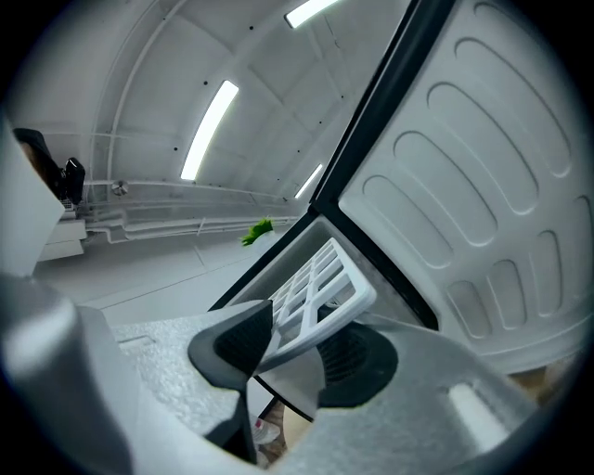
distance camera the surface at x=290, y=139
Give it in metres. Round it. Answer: 3.5 meters
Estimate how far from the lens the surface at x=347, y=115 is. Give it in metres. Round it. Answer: 3.5 meters
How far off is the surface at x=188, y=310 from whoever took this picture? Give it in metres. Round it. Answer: 1.5 meters
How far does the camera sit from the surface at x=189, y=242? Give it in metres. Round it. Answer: 2.3 meters
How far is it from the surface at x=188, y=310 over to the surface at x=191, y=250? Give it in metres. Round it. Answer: 1.1 meters
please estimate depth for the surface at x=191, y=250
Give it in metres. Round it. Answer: 2.2 meters
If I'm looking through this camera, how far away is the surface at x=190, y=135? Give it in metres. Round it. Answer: 1.7 meters
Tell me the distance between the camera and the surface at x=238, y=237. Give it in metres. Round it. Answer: 3.4 meters
